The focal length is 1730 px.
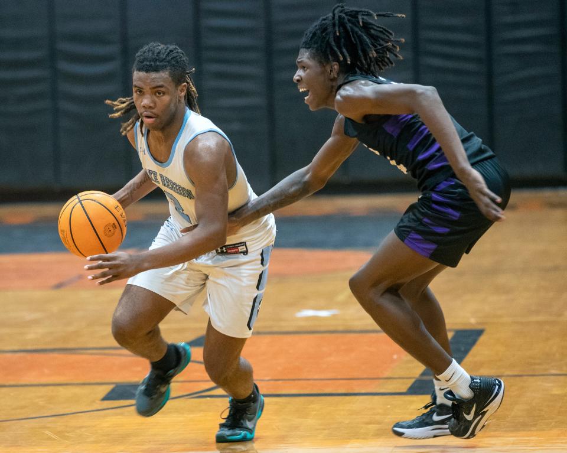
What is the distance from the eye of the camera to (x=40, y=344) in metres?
11.8

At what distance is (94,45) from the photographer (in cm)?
2778

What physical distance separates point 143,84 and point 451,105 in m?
20.3

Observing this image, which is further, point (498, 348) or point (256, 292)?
point (498, 348)

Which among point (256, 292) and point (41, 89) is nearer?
point (256, 292)

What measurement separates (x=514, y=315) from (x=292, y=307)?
1.99 metres

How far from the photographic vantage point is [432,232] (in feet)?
23.3

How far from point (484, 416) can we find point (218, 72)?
68.4 feet

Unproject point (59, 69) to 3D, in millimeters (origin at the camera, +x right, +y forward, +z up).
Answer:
(-3611, 27828, 2531)

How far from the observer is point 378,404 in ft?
28.5

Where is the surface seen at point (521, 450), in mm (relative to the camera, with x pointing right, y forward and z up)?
(966, 7020, -910)

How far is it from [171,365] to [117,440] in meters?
0.53

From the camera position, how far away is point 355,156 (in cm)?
2755

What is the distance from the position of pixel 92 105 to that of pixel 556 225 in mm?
9538

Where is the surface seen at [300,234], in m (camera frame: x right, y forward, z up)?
(0.22, 21.42, -0.10)

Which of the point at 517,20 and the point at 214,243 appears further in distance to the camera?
the point at 517,20

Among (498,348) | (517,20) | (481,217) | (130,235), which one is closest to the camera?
(481,217)

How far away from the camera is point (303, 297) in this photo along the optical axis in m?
14.3

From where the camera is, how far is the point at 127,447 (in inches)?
303

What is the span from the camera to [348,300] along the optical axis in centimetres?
1397

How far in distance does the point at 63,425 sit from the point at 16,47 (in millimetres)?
20139

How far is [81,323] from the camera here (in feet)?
42.6

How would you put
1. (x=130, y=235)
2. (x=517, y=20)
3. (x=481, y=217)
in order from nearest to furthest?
(x=481, y=217) < (x=130, y=235) < (x=517, y=20)
